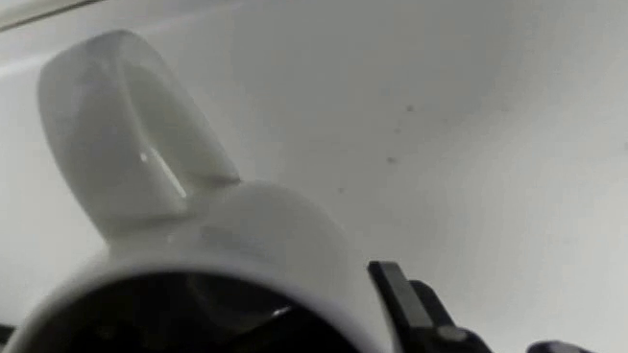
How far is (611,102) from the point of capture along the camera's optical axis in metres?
0.31

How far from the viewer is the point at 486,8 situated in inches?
10.86

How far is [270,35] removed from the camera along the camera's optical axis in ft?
0.97

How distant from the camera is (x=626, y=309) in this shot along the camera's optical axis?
45.6 cm

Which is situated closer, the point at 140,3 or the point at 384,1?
the point at 384,1

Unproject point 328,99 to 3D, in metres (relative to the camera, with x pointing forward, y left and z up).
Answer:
(0.326, -0.006, 0.037)

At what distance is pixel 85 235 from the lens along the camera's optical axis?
46.5 centimetres

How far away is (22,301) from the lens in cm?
59.2

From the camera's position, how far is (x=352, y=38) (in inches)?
11.55

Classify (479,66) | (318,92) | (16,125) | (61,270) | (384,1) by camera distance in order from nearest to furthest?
1. (384,1)
2. (479,66)
3. (318,92)
4. (16,125)
5. (61,270)

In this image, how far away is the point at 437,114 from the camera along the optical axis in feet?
1.07

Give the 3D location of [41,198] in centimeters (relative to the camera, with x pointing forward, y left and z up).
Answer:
(43.0, 18.6, -1.4)

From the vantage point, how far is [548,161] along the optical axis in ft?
1.13

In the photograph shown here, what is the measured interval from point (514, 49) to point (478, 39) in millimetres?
15

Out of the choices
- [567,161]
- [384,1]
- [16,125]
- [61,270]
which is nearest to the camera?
[384,1]

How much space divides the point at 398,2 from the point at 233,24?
0.07 m

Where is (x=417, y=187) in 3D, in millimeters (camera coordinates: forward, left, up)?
(373, -56, -7)

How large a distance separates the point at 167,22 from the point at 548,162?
0.20 meters

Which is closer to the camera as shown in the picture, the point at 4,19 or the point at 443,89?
the point at 443,89

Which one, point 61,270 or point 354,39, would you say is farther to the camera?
point 61,270

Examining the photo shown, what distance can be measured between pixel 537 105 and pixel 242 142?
0.478 feet

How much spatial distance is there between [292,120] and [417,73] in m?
0.07

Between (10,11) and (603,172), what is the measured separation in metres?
0.34
